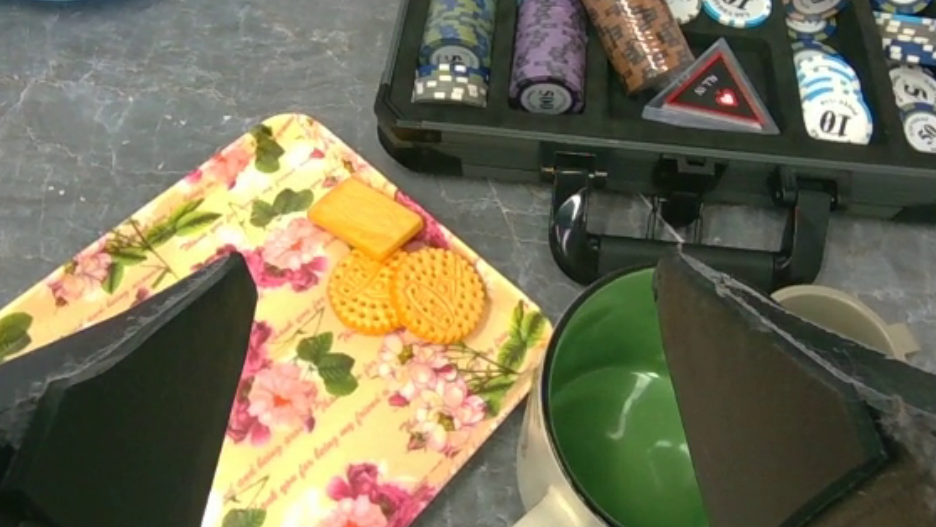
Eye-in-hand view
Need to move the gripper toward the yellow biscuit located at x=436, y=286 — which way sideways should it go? left
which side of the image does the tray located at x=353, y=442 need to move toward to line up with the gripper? right
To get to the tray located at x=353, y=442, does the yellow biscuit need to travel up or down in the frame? down
